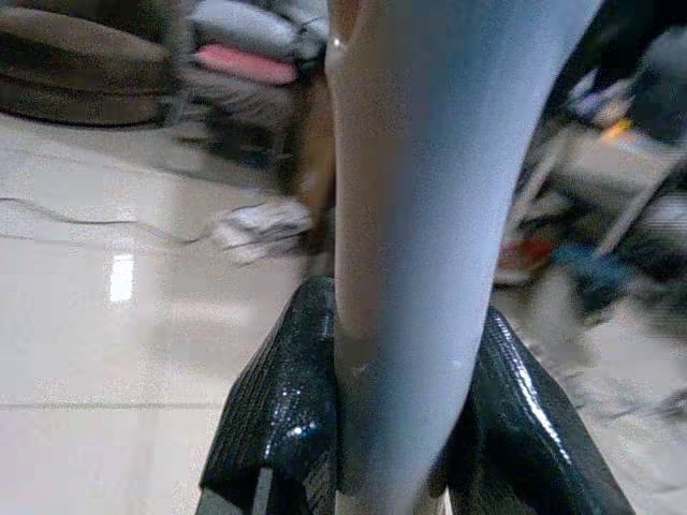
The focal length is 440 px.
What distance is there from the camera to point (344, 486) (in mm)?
68

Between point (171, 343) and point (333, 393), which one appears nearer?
point (333, 393)

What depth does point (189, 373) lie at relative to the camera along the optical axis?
88.2 cm

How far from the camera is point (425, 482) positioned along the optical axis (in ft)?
0.213

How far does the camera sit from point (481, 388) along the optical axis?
0.061m

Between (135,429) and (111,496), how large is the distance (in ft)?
0.369

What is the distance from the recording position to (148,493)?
2.316ft

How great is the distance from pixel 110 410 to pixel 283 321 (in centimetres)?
86.6

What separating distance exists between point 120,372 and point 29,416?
0.151 meters

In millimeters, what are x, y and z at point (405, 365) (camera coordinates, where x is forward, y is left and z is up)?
(57, -7, -14)

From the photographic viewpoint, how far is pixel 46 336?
850mm

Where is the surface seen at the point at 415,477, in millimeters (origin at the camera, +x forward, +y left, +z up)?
(64, -10, -32)

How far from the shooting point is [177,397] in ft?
2.751

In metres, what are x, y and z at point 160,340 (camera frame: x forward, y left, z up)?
(0.920, 0.394, -0.171)

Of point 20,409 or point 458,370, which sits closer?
point 458,370

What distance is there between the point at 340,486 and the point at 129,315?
99.9 centimetres

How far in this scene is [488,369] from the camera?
0.062 m

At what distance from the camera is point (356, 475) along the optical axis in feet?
0.215

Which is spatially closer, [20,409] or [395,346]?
[395,346]
